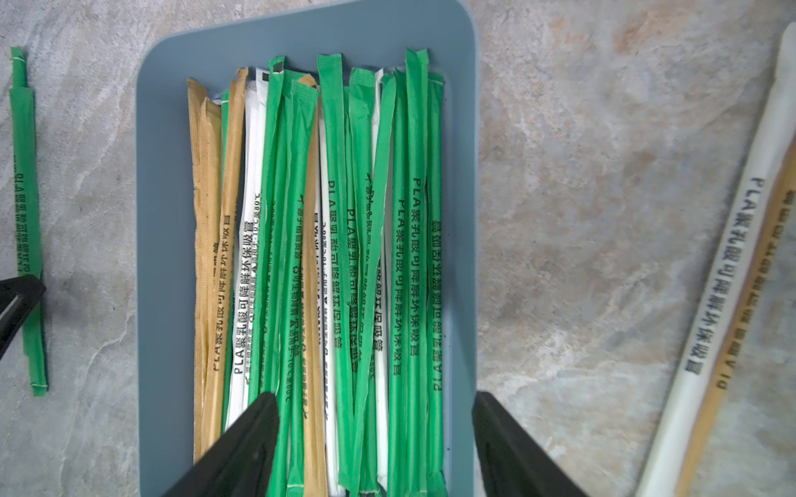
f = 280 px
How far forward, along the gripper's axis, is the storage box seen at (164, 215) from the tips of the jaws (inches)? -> 3.9 in
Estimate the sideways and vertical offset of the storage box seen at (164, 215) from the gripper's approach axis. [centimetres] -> 14.0 cm left, 2.7 cm up
